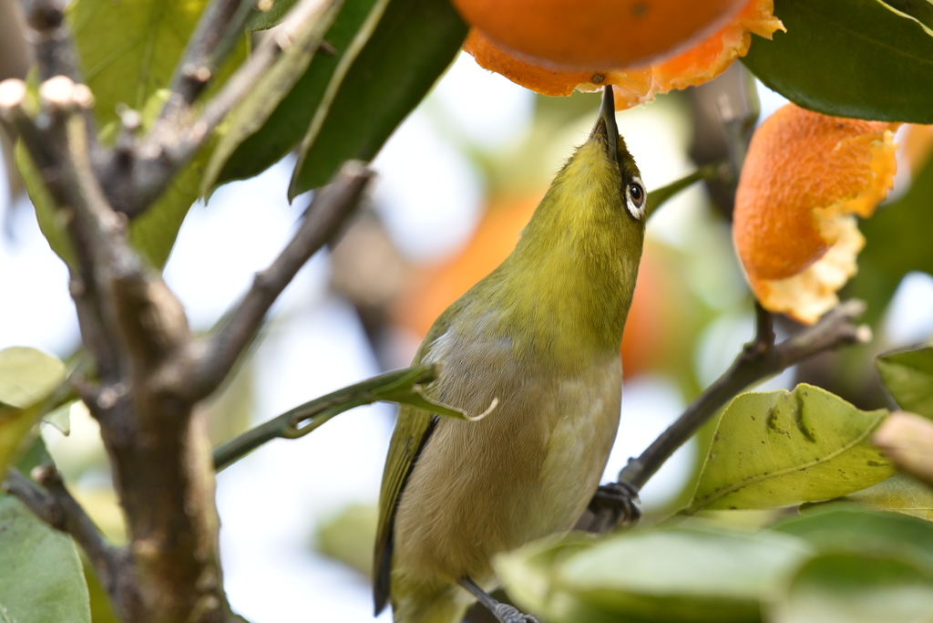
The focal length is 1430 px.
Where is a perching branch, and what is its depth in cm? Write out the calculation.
Location: (735, 382)
Edges: (593, 522), (856, 300)
Span in pixels = sqrt((856 - 593)**2 + (522 - 300)**2) = 344 px
Actual span ~ 7.3 cm
Depth = focal length * actual span / span in pixels = 1430 * 7.3 / 344 = 30.3 cm
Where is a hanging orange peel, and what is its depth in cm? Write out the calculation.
Location: (809, 206)
Edges: (775, 311), (837, 117)
Span in pixels = sqrt((837 - 775)**2 + (311 - 117)**2) = 204 px
Actual span ~ 3.8 cm
Depth = focal length * actual span / span in pixels = 1430 * 3.8 / 204 = 26.6 cm
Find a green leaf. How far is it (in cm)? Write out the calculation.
Location: (788, 452)
Edges: (702, 469), (886, 415)
Span in pixels = sqrt((886 - 702)**2 + (469 - 415)**2) = 192 px
Actual span ~ 3.2 cm
Depth = focal length * actual span / span in pixels = 1430 * 3.2 / 192 = 23.8 cm
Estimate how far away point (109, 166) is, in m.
0.19
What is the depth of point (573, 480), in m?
0.33
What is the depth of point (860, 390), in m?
0.40
